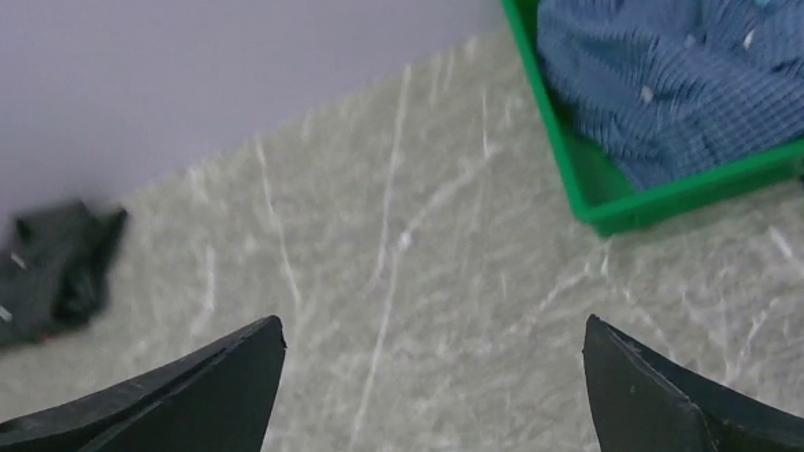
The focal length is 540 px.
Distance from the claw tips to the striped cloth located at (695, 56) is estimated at 40.7 centimeters.
